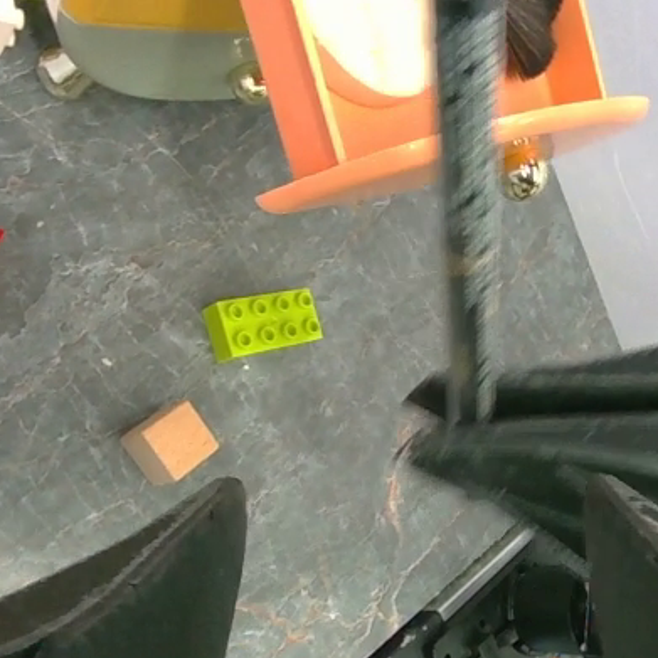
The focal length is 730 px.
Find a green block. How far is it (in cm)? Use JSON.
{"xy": [260, 323], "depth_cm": 41.3}
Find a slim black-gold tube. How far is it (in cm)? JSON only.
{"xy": [466, 106], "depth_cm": 11.5}
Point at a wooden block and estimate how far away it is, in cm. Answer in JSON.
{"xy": [170, 443], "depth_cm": 35.6}
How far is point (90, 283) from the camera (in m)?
0.37
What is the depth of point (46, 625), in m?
0.08
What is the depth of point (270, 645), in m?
0.41
